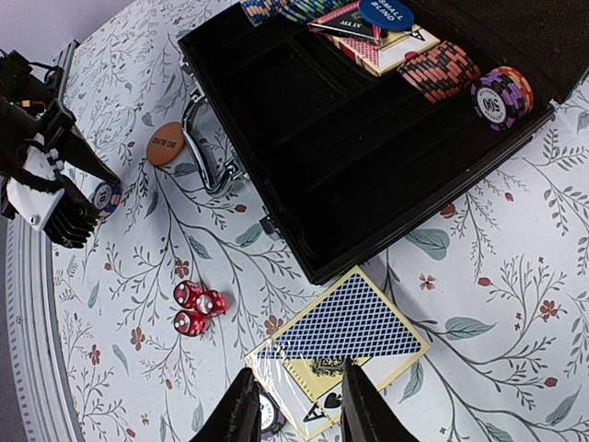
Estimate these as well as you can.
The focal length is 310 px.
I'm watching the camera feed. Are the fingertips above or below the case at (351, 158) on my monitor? Below
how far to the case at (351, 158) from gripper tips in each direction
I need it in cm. Right 3.4 centimeters, up 3.9 centimeters, forward 12.9 centimeters
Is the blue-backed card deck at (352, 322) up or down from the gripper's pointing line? Down
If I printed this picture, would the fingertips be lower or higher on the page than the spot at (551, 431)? Higher
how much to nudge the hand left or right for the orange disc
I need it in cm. Left 12.4 centimeters
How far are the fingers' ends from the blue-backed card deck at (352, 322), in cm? Approx. 8.0 centimeters
